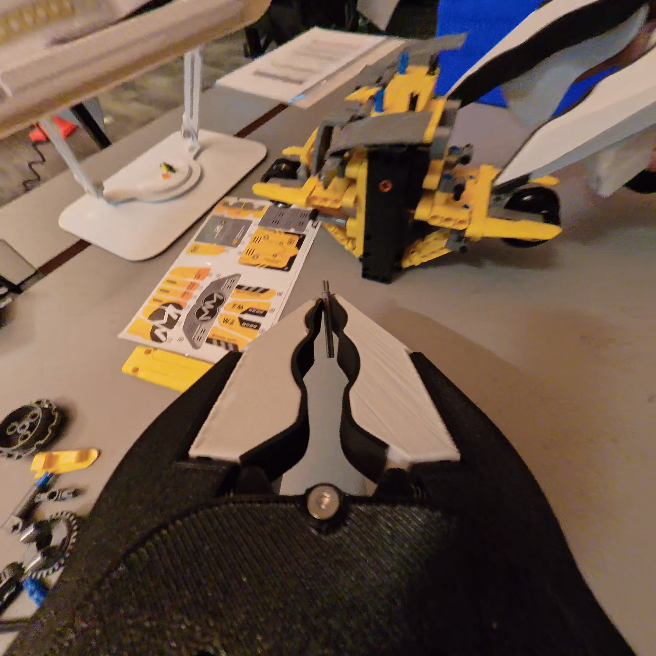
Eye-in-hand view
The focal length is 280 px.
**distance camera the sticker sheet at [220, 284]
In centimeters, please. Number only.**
25.4

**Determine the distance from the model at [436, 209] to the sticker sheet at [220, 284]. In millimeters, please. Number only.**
190

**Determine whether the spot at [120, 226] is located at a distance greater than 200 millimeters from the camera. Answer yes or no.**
Yes

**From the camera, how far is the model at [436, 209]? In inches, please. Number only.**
6.7

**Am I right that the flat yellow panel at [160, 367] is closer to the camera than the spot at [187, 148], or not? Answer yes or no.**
Yes

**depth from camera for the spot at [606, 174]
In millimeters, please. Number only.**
138

